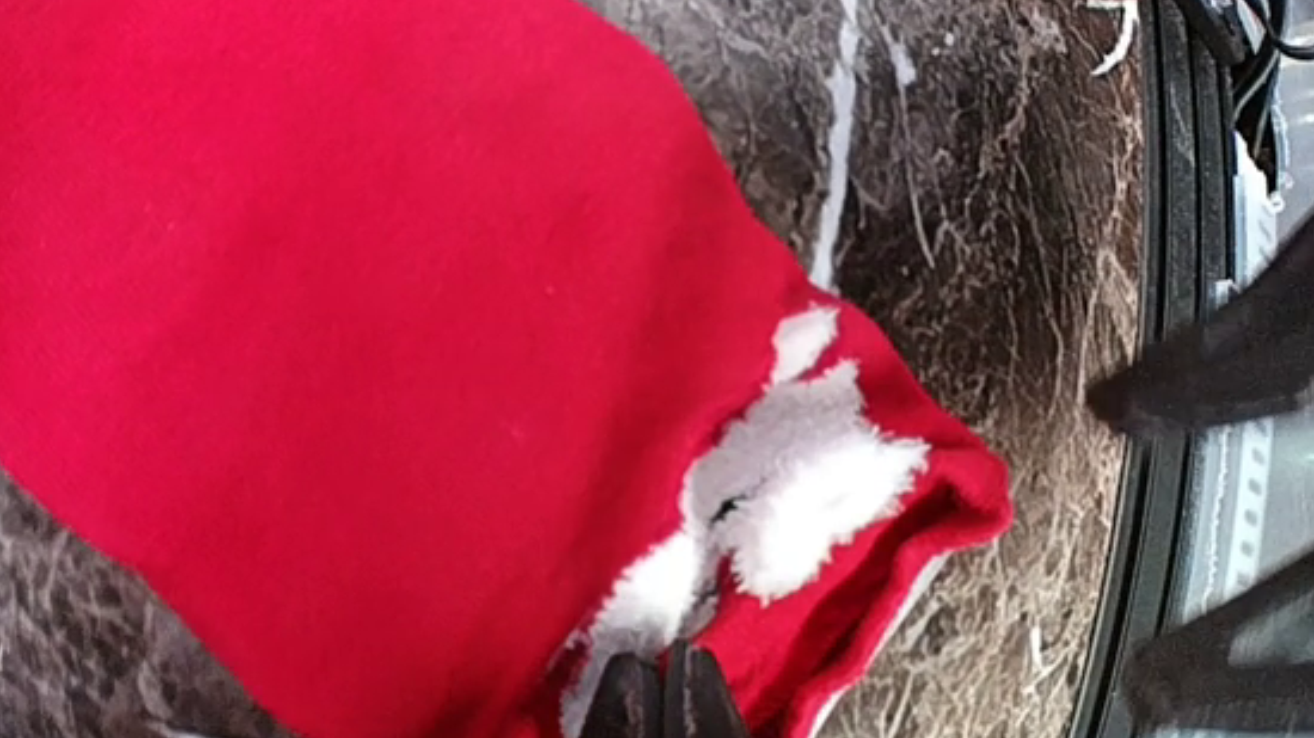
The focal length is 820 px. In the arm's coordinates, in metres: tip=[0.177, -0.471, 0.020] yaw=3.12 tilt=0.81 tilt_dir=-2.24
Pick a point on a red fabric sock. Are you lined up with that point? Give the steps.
Red fabric sock: pixel (338, 271)
Where the gripper would land if lowered straight down: (653, 673)
Gap right in the image: about -0.038 m
Gap up in the image: about 0.047 m
Image right, in the arm's axes = (cos(yaw), sin(yaw)) = (cos(3.12), sin(3.12)) = (-1.000, 0.022)
Image up, in the arm's axes = (-sin(yaw), cos(yaw)) = (-0.022, -1.000)
Move = gap right * image right + gap up * image up = -0.038 * (-1.000, 0.022) + 0.047 * (-0.022, -1.000) = (0.037, -0.048) m
Target = tip + move = (0.177, -0.471) + (0.037, -0.048) = (0.214, -0.519) m
Distance to move = sqrt(0.037^2 + (-0.048)^2) = 0.061 m
Lined up (within 0.02 m)? 0.061 >= 0.02, so no
